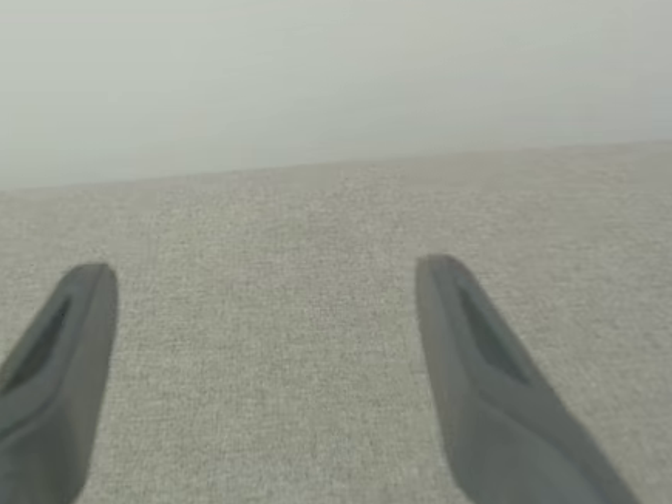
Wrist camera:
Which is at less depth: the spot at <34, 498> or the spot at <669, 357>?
The spot at <34, 498>.
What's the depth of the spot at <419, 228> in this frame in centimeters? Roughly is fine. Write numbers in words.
Thirty-seven centimetres.
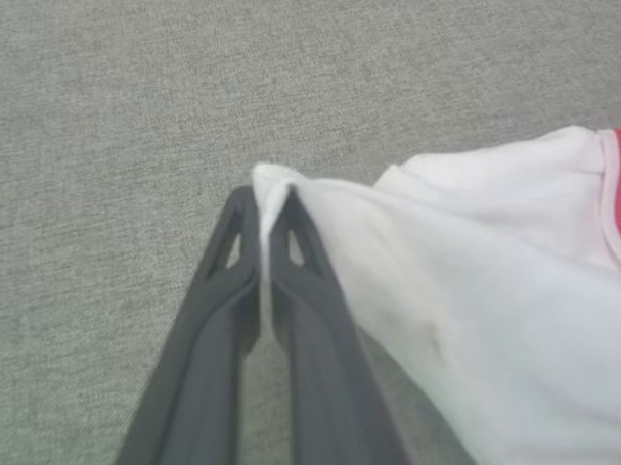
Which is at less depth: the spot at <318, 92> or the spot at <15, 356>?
The spot at <15, 356>.
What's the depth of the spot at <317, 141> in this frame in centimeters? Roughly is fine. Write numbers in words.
Seventeen centimetres.
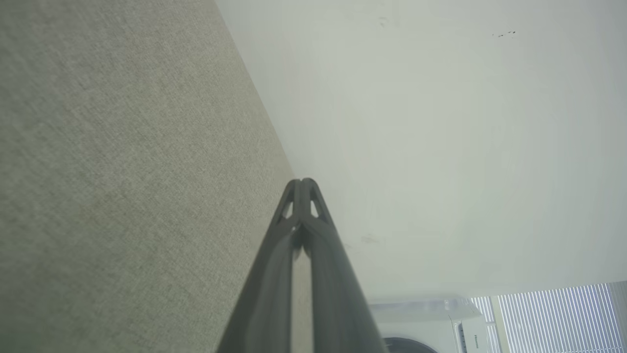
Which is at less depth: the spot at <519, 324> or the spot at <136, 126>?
The spot at <136, 126>.
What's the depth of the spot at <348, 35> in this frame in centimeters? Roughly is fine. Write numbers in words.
Fifty-three centimetres.
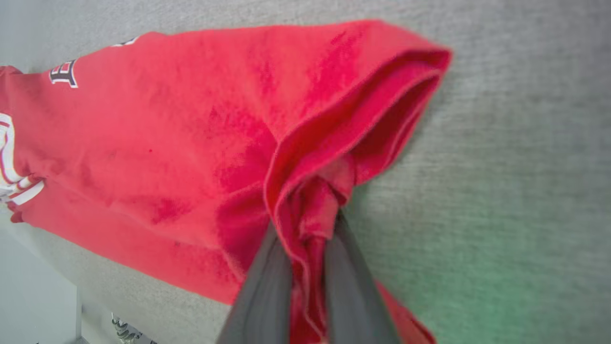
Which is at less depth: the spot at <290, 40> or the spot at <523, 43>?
The spot at <523, 43>.
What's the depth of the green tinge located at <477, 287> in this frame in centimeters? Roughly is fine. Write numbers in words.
Seven centimetres.
